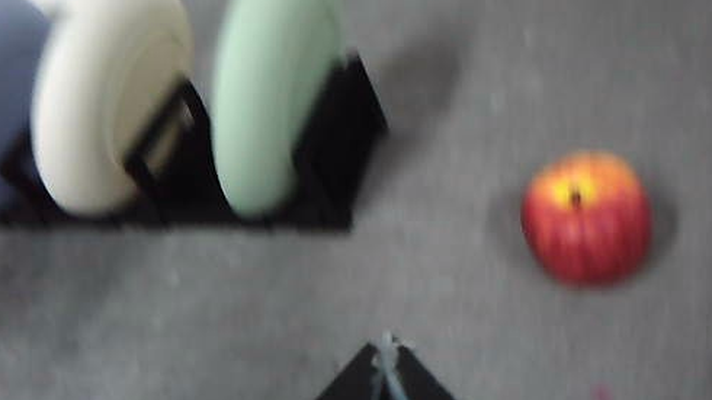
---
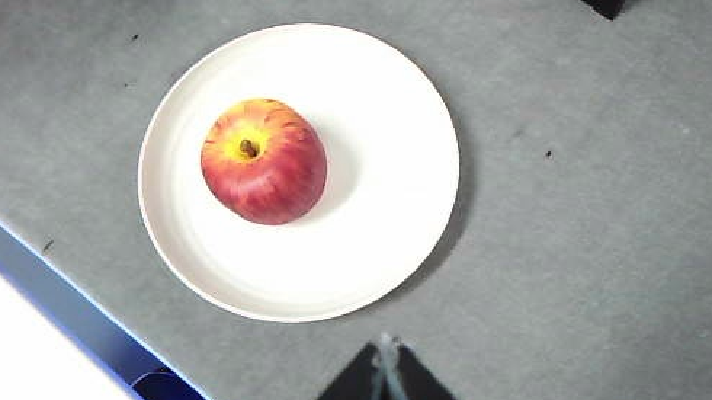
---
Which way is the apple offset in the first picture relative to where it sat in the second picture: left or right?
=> right
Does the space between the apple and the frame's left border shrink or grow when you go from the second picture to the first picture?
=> grow
